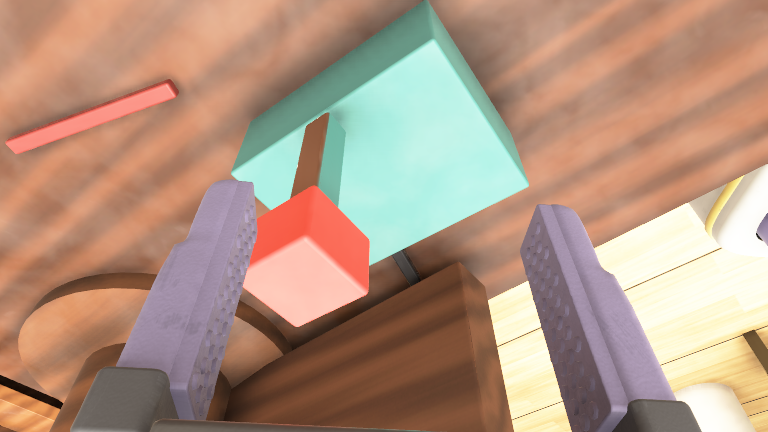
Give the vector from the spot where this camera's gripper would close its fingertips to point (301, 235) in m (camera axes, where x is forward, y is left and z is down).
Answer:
(0.040, 0.030, 0.006)

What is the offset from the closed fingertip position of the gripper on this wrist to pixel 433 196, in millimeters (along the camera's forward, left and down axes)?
(180, -27, -12)

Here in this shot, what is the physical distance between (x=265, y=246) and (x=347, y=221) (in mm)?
34

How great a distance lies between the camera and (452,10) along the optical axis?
0.30 m

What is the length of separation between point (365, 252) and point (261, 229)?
4.0cm

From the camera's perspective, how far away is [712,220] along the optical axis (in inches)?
22.45

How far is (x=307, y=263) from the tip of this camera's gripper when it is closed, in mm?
57

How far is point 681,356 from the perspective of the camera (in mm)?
1845

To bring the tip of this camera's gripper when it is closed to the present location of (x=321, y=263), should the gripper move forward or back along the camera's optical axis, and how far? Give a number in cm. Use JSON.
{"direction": "forward", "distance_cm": 4.6}

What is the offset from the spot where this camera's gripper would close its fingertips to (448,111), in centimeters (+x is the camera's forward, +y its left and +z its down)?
(14.2, -3.2, -5.6)

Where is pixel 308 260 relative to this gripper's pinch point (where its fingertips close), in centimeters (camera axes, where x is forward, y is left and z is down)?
(4.5, 2.8, 1.5)

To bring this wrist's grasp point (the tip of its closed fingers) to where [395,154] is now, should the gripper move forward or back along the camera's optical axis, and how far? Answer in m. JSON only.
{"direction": "forward", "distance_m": 0.160}

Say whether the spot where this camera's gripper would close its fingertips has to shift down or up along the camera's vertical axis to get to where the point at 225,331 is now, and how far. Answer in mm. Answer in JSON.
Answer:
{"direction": "down", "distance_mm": 23}

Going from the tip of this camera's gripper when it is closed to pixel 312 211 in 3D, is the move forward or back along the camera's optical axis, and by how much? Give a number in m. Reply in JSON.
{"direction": "forward", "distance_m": 0.050}

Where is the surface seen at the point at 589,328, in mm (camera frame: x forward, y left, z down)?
(98, -39, 21)

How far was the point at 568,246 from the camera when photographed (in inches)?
4.52

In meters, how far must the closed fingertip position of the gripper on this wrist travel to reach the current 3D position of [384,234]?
0.20

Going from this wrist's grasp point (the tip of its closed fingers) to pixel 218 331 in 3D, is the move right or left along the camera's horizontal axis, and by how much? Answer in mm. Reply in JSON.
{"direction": "left", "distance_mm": 33}

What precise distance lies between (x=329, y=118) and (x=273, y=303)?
106mm

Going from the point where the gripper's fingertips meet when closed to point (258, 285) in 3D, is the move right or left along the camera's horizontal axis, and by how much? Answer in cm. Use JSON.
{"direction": "left", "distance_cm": 4.8}
